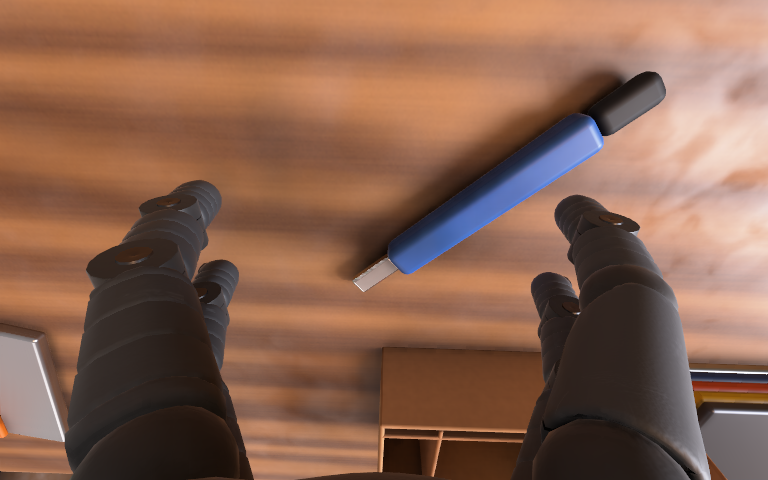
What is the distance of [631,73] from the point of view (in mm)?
147

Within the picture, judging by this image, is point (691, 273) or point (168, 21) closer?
point (168, 21)

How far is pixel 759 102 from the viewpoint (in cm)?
15.2

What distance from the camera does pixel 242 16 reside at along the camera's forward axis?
0.455ft

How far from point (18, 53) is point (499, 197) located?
236 millimetres

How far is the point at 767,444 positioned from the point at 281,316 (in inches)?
13.92

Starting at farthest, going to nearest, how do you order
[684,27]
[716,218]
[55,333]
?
1. [55,333]
2. [716,218]
3. [684,27]

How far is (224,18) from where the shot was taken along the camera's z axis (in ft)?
0.456

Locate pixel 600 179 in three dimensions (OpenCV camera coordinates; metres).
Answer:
(0.117, -0.033, 0.172)

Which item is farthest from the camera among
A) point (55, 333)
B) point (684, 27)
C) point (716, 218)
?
point (55, 333)

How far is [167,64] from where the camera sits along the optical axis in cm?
14.8

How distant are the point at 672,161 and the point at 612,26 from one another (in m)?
0.079

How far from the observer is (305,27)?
0.140 meters

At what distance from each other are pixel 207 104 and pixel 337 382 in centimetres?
21.5

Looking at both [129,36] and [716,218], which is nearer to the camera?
[129,36]

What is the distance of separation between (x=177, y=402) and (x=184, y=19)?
0.163 m

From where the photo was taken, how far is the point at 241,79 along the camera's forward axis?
0.151 m

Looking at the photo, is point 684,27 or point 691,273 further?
point 691,273

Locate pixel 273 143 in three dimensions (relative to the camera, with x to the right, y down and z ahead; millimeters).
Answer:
(-57, -50, 165)

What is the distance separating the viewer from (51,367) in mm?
249

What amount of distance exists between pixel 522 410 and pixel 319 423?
0.594 ft

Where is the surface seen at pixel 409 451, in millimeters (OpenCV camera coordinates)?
(21, 176, 264)

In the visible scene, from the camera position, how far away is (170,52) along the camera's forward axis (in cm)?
14.6
